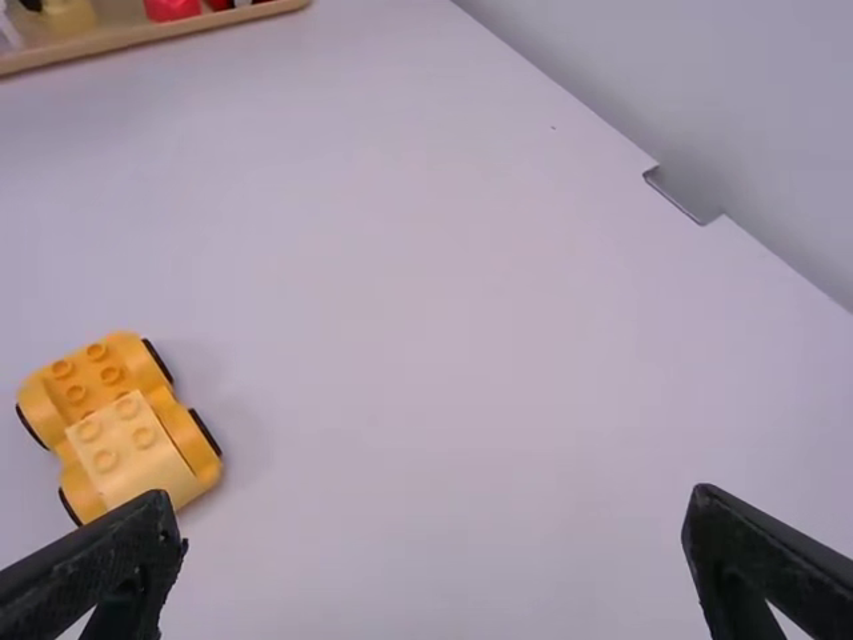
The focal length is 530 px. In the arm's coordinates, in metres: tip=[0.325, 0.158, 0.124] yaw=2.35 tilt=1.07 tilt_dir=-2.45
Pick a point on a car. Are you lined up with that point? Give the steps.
Car: pixel (132, 454)
Going straight down, the gripper lands at: (380, 616)
Error right in the picture ~ -0.105 m
Error up in the picture ~ 0.053 m
Picture right, in the arm's axes = (cos(yaw), sin(yaw)) = (cos(2.35), sin(2.35)) = (-0.703, 0.711)
Picture up, in the arm's axes = (-sin(yaw), cos(yaw)) = (-0.711, -0.703)
Move = error right * picture right + error up * picture up = -0.105 * (-0.703, 0.711) + 0.053 * (-0.711, -0.703) = (0.036, -0.112) m
Target = tip + move = (0.325, 0.158) + (0.036, -0.112) = (0.361, 0.046) m
Length of the move = sqrt(0.036**2 + (-0.112)**2) = 0.118 m
Lined up (within 0.02 m)? 0.118 >= 0.02, so no
